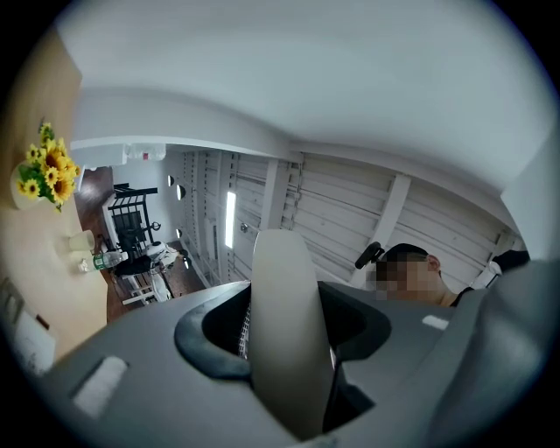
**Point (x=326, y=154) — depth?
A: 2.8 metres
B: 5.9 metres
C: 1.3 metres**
C: 1.3 metres

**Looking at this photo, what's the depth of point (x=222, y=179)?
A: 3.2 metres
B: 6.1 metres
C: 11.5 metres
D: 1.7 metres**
A: 3.2 metres

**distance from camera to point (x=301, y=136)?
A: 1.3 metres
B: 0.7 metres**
A: 1.3 metres

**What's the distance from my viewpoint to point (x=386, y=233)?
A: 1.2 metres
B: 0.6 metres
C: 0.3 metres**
A: 1.2 metres

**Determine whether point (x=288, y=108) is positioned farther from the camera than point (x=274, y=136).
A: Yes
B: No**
B: No

